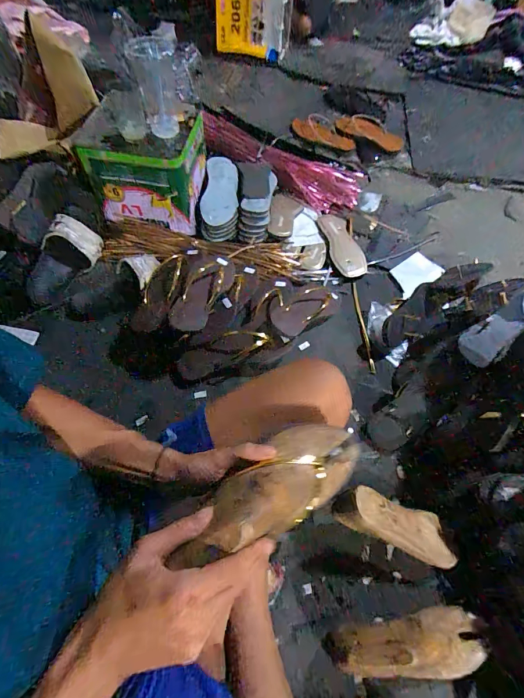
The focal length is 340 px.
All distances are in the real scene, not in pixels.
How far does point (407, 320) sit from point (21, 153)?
0.96 m

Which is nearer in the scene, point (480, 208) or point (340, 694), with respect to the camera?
point (340, 694)

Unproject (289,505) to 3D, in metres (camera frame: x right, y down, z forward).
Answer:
(0.026, 0.147, 0.318)

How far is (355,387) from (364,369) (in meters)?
0.05

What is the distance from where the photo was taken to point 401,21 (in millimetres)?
1664

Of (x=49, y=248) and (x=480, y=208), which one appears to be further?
(x=480, y=208)

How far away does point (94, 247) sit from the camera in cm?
79.1

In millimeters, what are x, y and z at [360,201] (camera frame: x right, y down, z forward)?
(296, -443, 1015)

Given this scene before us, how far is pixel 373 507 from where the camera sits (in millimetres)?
496

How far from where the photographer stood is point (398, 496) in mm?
605

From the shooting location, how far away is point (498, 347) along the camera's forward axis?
57.5cm

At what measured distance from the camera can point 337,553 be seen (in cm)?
55.0

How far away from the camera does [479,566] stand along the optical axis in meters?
0.52

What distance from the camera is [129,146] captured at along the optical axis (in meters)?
0.71

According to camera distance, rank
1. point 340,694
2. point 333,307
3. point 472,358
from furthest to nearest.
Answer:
point 333,307, point 472,358, point 340,694

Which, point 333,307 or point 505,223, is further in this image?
point 505,223

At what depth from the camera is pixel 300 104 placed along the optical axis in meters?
1.15

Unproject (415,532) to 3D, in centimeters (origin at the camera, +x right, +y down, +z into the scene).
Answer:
(23.5, 28.3, 52.0)

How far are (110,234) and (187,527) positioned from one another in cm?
77.4

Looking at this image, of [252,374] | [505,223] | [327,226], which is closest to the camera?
[252,374]

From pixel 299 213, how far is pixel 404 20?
1566 millimetres

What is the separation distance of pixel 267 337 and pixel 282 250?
0.32 m

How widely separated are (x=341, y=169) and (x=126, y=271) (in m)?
0.74
